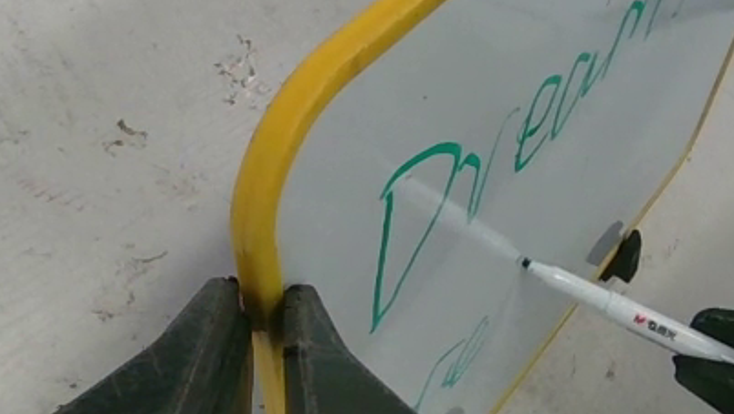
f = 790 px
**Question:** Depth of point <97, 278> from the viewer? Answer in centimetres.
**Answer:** I'd estimate 32.7 cm.

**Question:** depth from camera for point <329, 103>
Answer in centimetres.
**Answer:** Somewhere near 12.8 cm.

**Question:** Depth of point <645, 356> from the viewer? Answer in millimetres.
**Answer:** Somewhere near 476 mm.

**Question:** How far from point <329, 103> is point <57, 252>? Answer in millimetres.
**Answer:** I get 232 mm.

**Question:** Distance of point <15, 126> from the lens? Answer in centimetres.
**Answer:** The camera is 32.5 cm from point <15, 126>.

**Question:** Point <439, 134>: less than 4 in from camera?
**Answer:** No.

